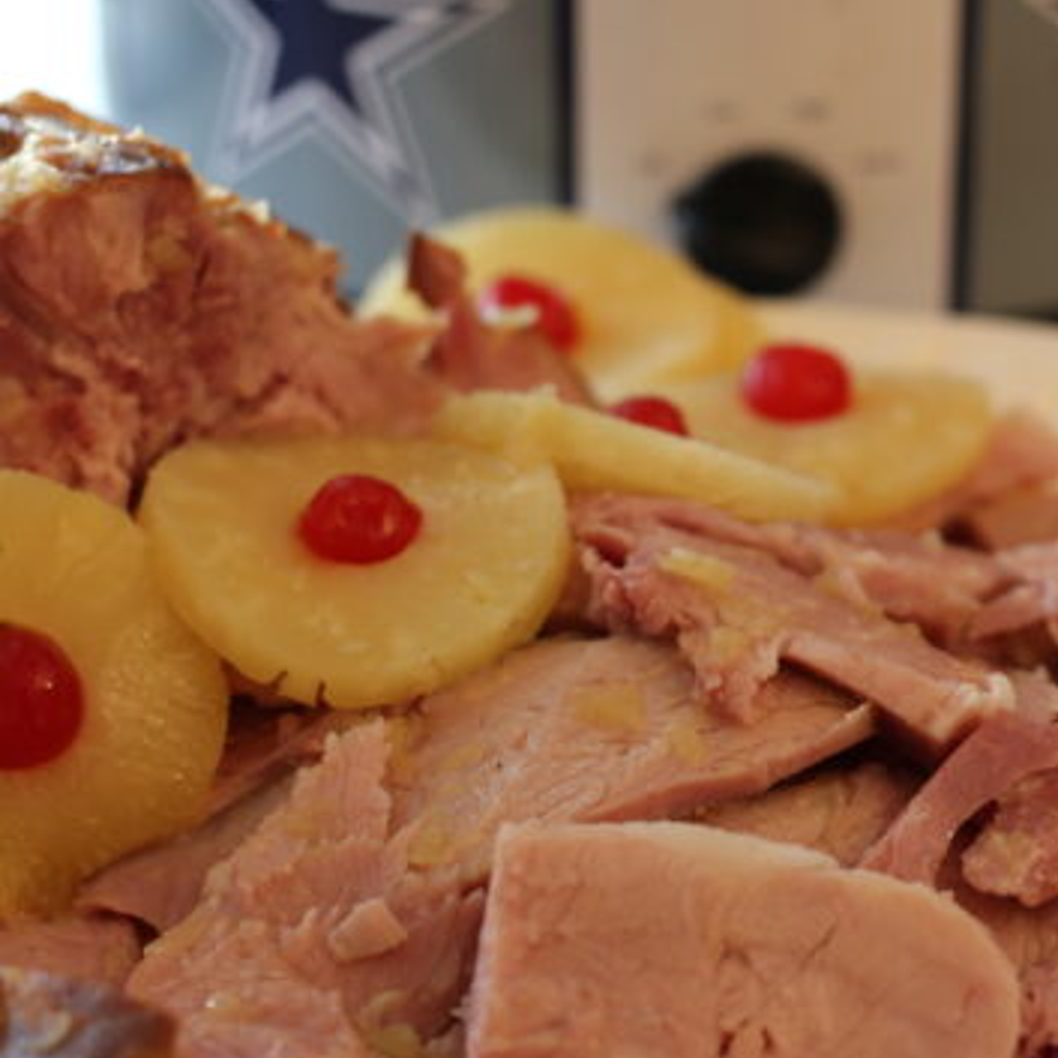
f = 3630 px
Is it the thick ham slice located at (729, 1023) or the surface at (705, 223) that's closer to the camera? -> The thick ham slice located at (729, 1023).
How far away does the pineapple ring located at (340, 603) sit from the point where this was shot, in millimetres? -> 698 mm.
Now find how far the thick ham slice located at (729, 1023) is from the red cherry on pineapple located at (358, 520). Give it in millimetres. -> 139 mm.
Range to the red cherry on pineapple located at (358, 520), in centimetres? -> 70.3 cm.
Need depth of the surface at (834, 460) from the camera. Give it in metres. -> 0.817 m.
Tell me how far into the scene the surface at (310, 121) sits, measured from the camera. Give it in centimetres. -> 95.5 cm.
